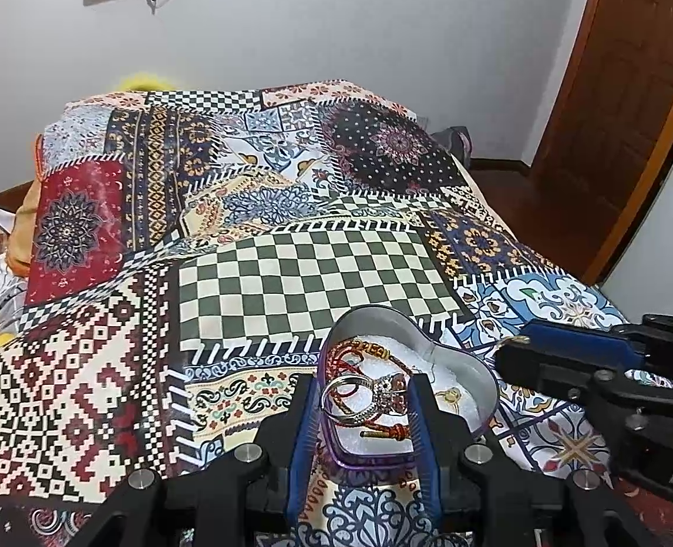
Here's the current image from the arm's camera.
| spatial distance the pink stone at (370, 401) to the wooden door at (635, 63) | 203.5 centimetres |
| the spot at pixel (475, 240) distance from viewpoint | 35.0 centimetres |
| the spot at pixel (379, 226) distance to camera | 31.7 centimetres |
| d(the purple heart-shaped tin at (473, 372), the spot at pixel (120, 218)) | 46.6 centimetres |
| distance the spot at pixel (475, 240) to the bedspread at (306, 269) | 18.7 centimetres |
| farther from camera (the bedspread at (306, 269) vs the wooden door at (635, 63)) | the wooden door |
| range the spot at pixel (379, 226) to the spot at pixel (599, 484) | 27.8 centimetres |
